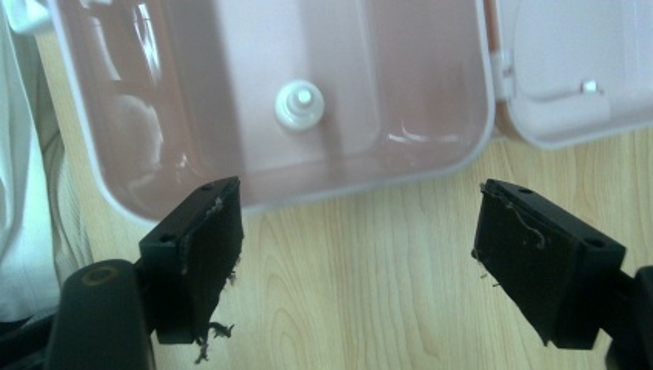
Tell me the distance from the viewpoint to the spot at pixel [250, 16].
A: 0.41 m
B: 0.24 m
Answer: B: 0.24 m
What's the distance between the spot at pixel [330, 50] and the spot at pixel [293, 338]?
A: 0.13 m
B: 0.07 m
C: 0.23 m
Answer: C: 0.23 m
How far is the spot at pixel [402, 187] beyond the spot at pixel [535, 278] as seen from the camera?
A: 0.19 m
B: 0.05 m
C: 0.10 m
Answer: A: 0.19 m
